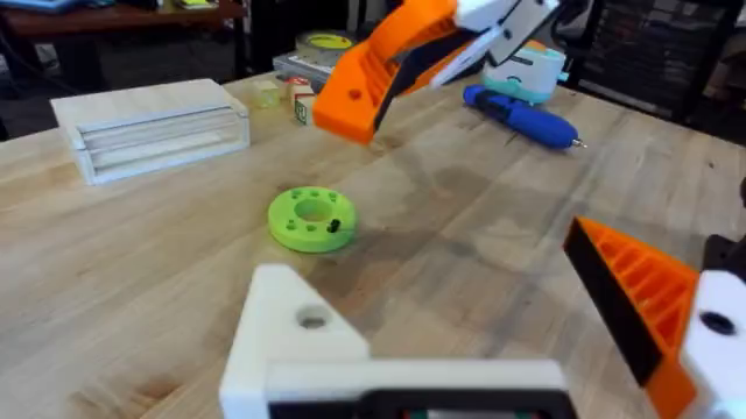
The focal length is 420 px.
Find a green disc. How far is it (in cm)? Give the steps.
Position in the image: (311, 213)
Edges: (268, 219), (356, 219)
Size in pixels = 356 − 268 = 88 px
Real size ≈ 8.5 cm
Depth = focal length × real size ÷ size in pixels = 420 × 8.5 ÷ 88 = 40.6 cm
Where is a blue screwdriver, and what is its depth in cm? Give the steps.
Position in the image: (534, 122)
Edges: (462, 94), (585, 145)
Size in pixels = √((585 − 462)² + (145 − 94)²) = 133 px
Real size ≈ 21.5 cm
Depth = focal length × real size ÷ size in pixels = 420 × 21.5 ÷ 133 = 67.9 cm
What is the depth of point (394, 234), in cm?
44.5
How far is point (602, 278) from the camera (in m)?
0.139
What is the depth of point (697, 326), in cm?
10.5
